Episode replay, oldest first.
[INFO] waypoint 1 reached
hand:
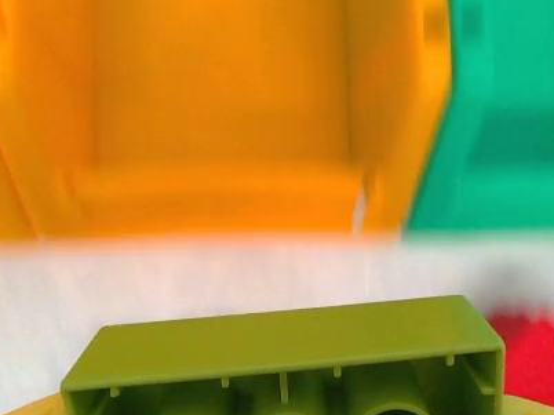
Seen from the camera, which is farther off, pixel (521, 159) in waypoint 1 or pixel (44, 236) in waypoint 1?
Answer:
Pixel (521, 159) in waypoint 1
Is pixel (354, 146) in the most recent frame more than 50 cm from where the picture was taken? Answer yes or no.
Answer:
No
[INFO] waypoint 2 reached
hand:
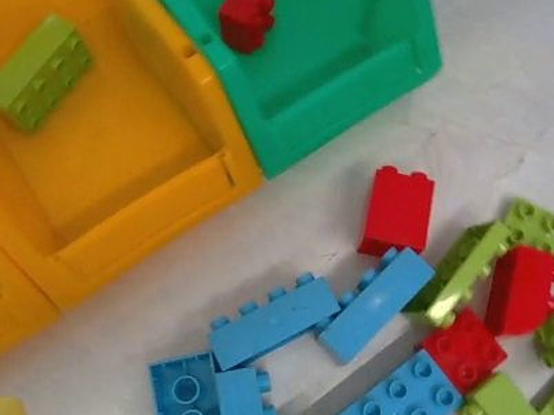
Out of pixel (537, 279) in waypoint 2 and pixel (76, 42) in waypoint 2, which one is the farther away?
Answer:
Pixel (76, 42) in waypoint 2
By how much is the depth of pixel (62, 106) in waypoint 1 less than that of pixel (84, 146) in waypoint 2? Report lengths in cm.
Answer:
15 cm
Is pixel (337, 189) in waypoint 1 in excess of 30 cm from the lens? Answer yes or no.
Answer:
No
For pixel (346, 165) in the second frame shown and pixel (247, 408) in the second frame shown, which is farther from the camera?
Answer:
Pixel (346, 165) in the second frame shown
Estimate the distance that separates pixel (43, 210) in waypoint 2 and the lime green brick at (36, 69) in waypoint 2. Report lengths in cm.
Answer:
8 cm
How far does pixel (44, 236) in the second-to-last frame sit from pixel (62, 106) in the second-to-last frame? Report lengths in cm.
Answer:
4 cm
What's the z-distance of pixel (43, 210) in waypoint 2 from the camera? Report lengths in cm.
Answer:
31 cm
